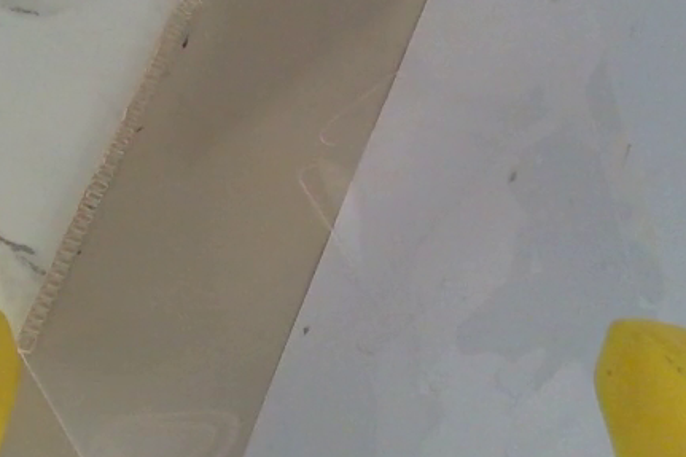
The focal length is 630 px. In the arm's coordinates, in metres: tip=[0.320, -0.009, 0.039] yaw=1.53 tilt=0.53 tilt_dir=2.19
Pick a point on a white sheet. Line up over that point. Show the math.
White sheet: at (588, 156)
Where the gripper would land: (244, 278)
Gap right in the image ≈ 0.086 m
Gap up in the image ≈ 0.019 m
Image right, in the arm's axes = (cos(yaw), sin(yaw)) = (cos(1.53), sin(1.53)) = (0.041, 0.999)
Image up, in the arm's axes = (-sin(yaw), cos(yaw)) = (-0.999, 0.041)
Move = gap right × image right + gap up × image up = 0.086 × (0.041, 0.999) + 0.019 × (-0.999, 0.041) = (-0.015, 0.087) m
Target = tip + move = (0.320, -0.009) + (-0.015, 0.087) = (0.305, 0.078) m
Distance to move = √((-0.015)² + 0.087²) = 0.088 m
Lined up before moving (within 0.02 m)? 0.088 ≥ 0.02, so no
